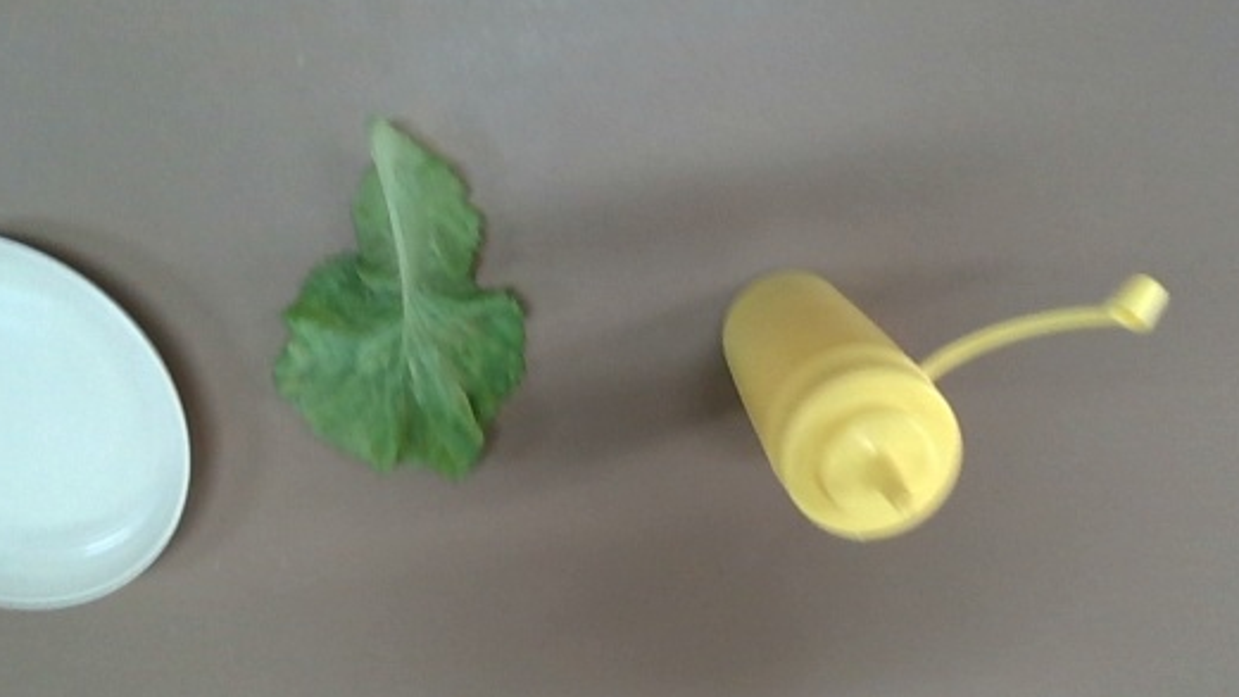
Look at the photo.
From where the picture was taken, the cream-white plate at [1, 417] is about 18.5 inches away.
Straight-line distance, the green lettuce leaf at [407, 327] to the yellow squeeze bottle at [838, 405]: 8.8 inches.
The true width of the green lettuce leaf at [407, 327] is 4.3 inches.
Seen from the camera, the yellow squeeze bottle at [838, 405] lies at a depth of 12.1 inches.
